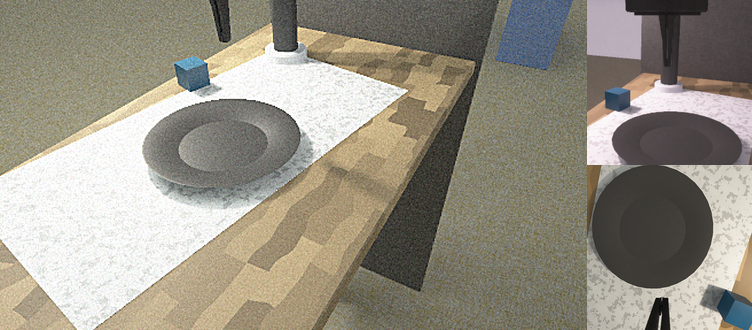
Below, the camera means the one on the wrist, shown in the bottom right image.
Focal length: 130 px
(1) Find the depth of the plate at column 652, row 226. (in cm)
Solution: That's 26.5 centimeters.
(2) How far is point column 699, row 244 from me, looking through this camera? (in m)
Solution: The camera is 0.254 meters from point column 699, row 244.
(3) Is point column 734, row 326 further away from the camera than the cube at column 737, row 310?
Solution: yes
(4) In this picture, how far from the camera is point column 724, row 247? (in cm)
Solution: 26.5 centimeters.
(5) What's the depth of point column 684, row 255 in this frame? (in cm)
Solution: Roughly 26.2 centimeters from the viewpoint.
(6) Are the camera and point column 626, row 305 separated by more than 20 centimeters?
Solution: yes
